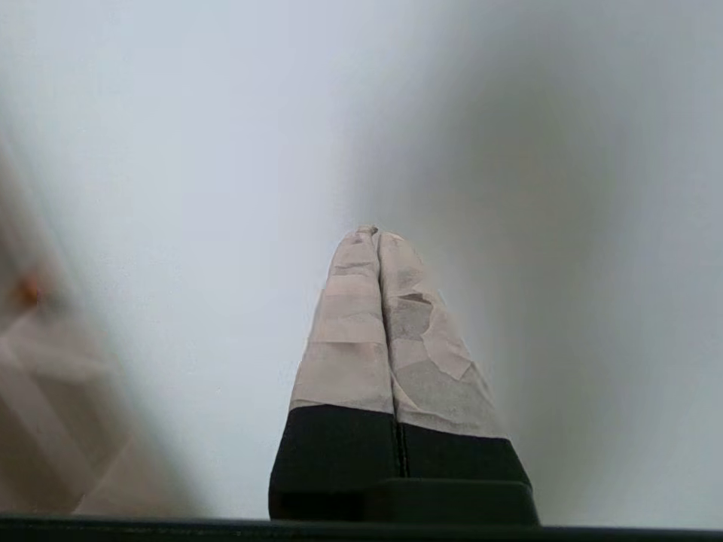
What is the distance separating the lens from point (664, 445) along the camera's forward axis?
347 mm

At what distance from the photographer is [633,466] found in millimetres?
367

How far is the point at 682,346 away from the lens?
293 millimetres

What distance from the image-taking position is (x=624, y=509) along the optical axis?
1.310ft

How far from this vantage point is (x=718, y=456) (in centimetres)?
34.5

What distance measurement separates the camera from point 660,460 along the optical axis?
0.36m

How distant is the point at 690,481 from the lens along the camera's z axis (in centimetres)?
36.6

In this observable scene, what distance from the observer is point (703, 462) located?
0.35m

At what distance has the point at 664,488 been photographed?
0.38 meters
